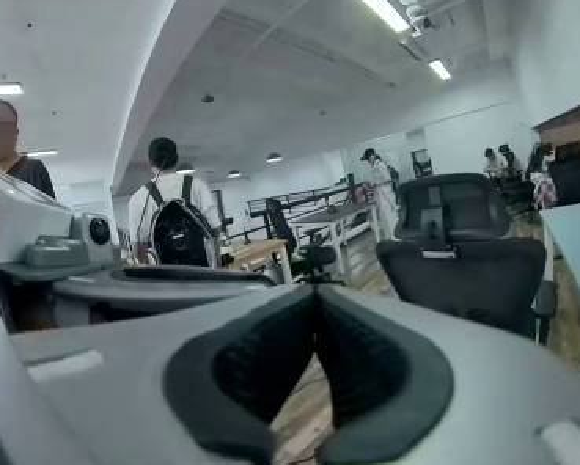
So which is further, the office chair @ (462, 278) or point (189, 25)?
Point (189, 25).

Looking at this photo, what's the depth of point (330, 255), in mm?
About 2880 mm.

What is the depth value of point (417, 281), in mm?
About 753 mm.

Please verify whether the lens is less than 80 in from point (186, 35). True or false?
True.

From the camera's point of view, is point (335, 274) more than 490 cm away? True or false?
False.

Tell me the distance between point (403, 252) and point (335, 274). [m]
About 2.519 m.

